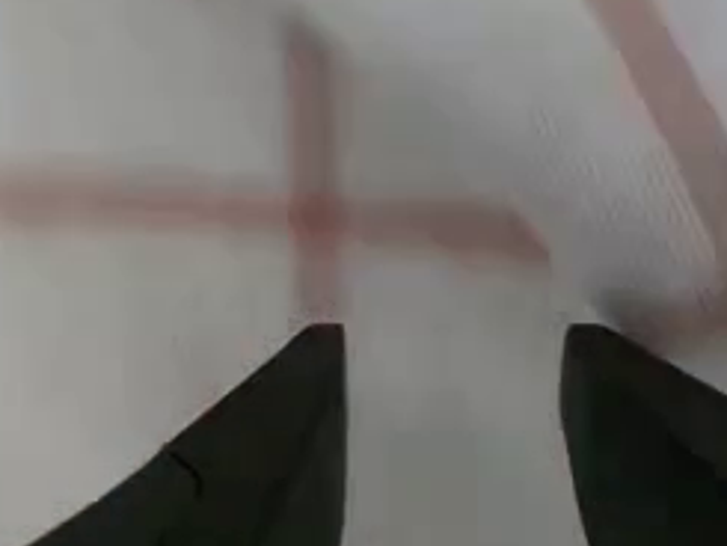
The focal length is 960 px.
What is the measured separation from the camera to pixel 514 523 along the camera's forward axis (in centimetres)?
12.5

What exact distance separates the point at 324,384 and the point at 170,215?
5.3cm

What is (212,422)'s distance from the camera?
7.9cm

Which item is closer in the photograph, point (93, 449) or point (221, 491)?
point (221, 491)

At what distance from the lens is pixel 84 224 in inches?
5.33

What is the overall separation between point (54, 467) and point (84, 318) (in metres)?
0.023

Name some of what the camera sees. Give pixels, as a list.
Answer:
- flat cloth (413, 235)

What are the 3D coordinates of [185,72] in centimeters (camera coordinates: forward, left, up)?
(12.8, 2.4, 2.7)

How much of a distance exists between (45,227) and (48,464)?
0.114 ft

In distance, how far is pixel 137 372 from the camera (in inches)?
5.39

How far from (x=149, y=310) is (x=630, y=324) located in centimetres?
6.5

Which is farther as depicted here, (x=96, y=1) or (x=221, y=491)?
(x=96, y=1)

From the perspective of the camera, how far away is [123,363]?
0.137 metres

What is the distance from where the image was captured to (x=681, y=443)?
76 millimetres

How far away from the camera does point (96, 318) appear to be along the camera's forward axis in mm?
137

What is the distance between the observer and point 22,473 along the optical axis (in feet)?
0.472

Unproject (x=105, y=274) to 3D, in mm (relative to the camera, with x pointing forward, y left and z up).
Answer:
(136, 36, 0)
